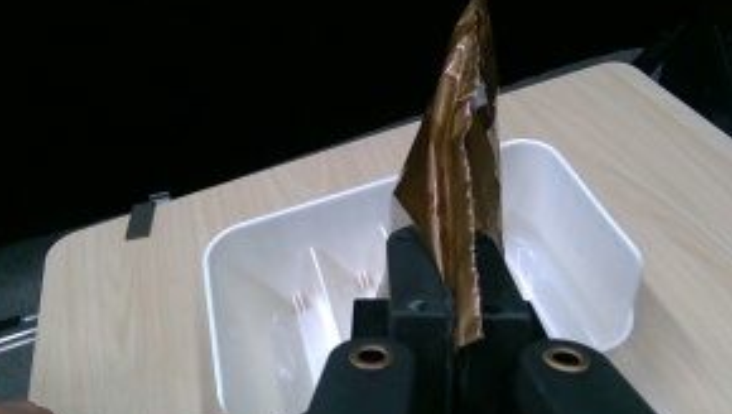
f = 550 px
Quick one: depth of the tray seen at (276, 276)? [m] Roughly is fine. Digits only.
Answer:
0.39
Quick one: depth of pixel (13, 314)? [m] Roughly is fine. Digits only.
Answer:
1.33
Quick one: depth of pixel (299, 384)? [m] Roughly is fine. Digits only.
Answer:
0.36
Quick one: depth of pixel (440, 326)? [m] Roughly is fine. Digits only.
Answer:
0.08
